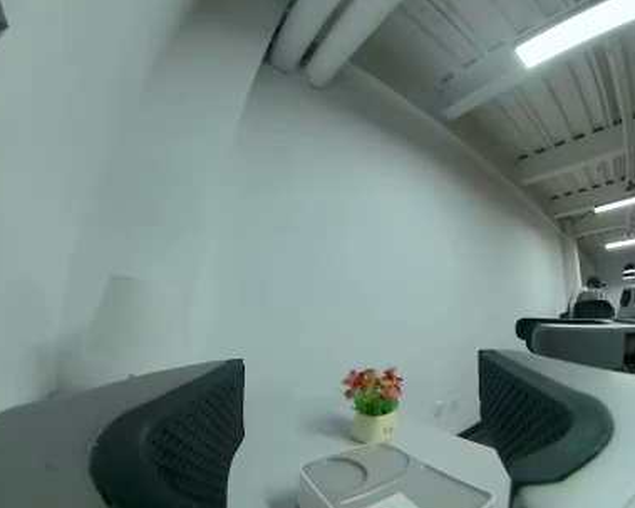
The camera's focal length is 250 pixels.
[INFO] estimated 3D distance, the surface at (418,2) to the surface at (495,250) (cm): 228.0
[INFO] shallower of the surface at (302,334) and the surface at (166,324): surface at (166,324)
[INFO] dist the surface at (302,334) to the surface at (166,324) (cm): 78.9
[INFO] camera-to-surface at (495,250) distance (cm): 214.3
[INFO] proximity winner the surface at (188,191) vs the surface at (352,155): surface at (188,191)
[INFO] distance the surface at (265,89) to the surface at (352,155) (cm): 63.1
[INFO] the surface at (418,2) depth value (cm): 114.0
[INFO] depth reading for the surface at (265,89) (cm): 123.1
